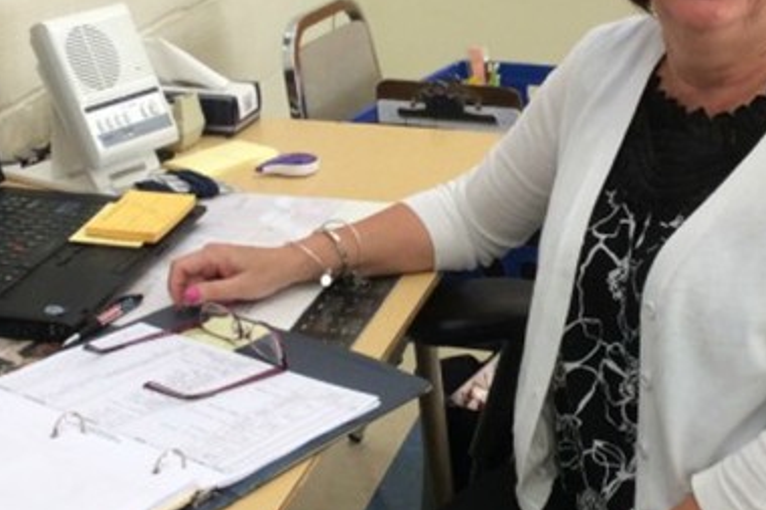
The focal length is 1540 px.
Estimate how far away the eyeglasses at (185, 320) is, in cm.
152.1
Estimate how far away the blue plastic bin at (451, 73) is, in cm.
293.2
